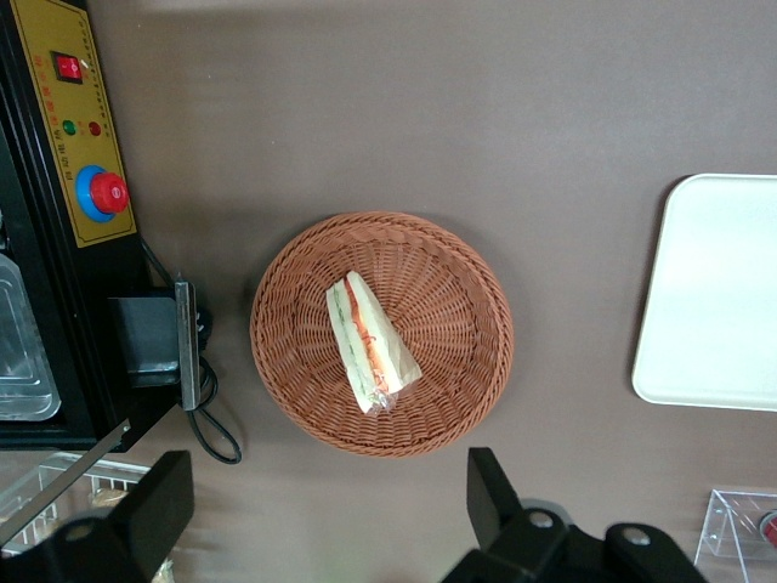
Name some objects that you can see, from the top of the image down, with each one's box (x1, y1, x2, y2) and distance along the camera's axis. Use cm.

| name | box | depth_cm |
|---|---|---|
| black and yellow machine | [0, 0, 180, 449] | 46.2 |
| white tray | [633, 174, 777, 411] | 53.5 |
| brown wicker basket | [250, 213, 514, 457] | 54.4 |
| clear plastic lid | [0, 254, 61, 421] | 52.1 |
| wrapped sandwich | [327, 272, 421, 414] | 47.2 |
| clear plastic box | [0, 453, 149, 556] | 66.8 |
| clear plastic box | [694, 489, 777, 583] | 61.8 |

